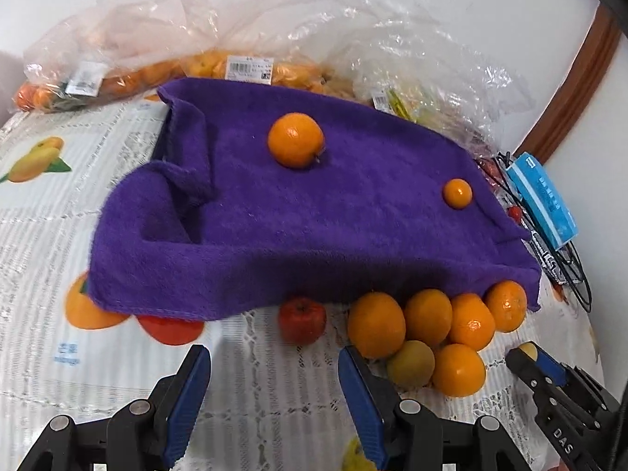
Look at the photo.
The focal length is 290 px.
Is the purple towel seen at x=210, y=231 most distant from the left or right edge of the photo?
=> right
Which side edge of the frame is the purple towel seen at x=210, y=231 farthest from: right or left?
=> right
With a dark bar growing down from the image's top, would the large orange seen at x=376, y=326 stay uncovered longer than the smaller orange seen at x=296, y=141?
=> yes
